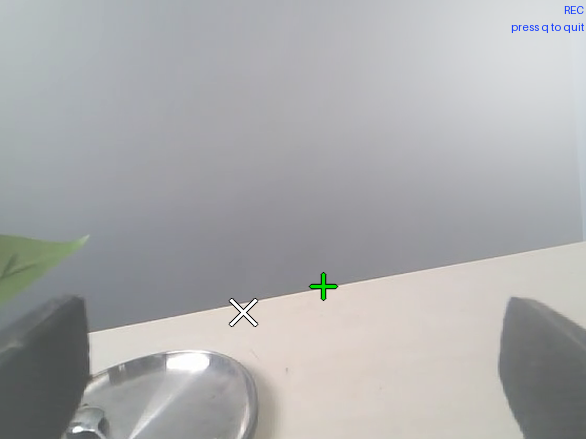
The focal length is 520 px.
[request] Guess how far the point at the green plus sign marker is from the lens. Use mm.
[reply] 1018 mm.
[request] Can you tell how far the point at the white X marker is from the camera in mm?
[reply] 707 mm.
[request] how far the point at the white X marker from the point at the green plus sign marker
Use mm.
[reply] 335 mm.
